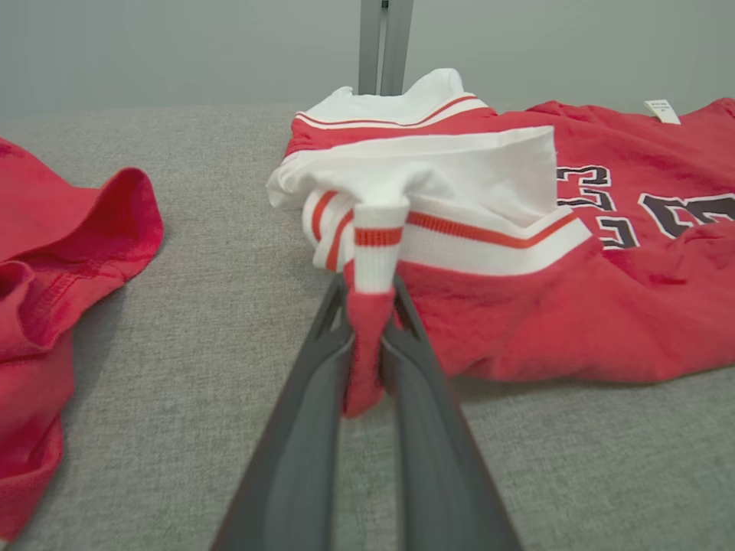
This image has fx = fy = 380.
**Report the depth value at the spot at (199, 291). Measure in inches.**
6.7

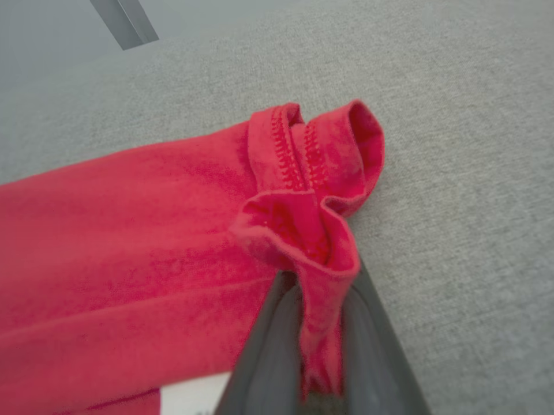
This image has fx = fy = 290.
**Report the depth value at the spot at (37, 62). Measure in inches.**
22.6

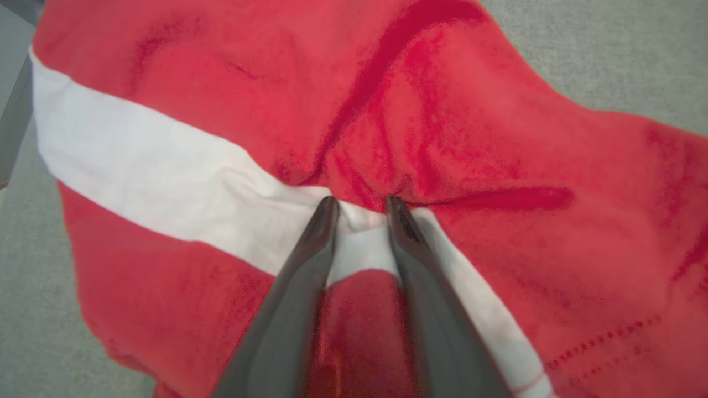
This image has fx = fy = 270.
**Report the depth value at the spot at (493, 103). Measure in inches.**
3.5

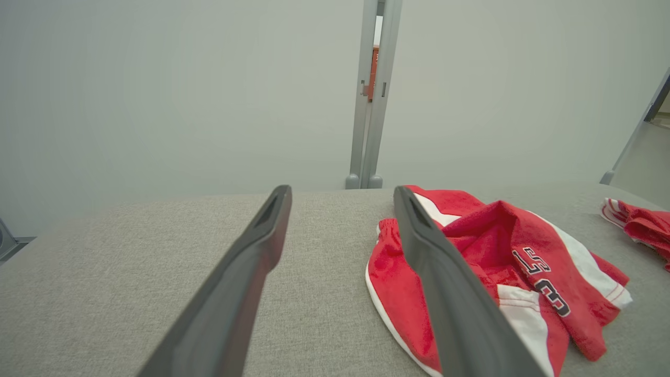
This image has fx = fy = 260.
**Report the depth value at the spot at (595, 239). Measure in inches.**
13.7

